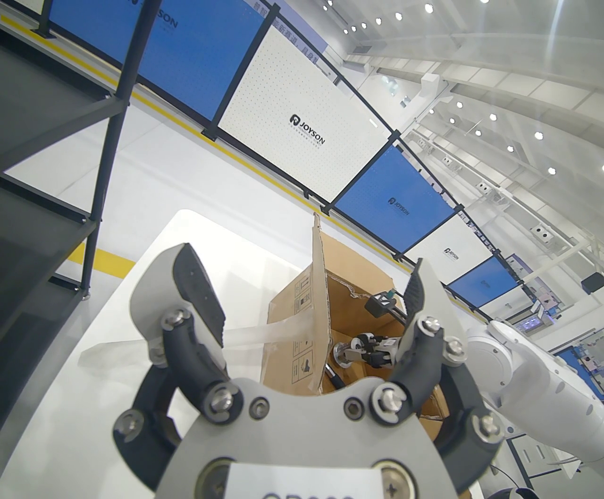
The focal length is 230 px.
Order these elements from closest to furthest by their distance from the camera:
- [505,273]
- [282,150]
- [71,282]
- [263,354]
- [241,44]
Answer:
[263,354]
[71,282]
[241,44]
[282,150]
[505,273]

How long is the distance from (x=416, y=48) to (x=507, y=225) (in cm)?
484.0

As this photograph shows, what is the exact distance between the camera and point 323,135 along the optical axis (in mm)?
2162

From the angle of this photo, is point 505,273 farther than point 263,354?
Yes

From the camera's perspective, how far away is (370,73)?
17.950 ft

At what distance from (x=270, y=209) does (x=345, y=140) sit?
3.340ft

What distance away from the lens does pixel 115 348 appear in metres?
0.295

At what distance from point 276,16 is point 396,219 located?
7.518 feet

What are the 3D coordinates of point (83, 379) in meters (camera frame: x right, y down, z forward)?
(-0.274, 0.159, 0.254)

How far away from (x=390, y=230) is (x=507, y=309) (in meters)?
3.139

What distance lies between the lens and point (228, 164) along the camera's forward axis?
2.030 metres

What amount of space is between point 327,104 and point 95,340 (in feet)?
7.387

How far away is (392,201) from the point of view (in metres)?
2.662

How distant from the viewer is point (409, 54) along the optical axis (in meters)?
5.301

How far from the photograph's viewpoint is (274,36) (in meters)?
1.657

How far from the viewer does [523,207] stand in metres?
4.925

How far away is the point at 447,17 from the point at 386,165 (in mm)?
5053

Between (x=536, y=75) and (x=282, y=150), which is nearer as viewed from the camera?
(x=282, y=150)

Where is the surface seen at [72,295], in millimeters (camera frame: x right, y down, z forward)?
(-813, 158, 732)

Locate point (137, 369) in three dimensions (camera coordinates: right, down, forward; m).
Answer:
(-0.234, 0.165, 0.296)

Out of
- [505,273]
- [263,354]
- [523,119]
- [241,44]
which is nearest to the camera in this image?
[263,354]

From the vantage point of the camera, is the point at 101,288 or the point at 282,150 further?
the point at 282,150

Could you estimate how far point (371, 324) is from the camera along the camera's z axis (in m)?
0.580
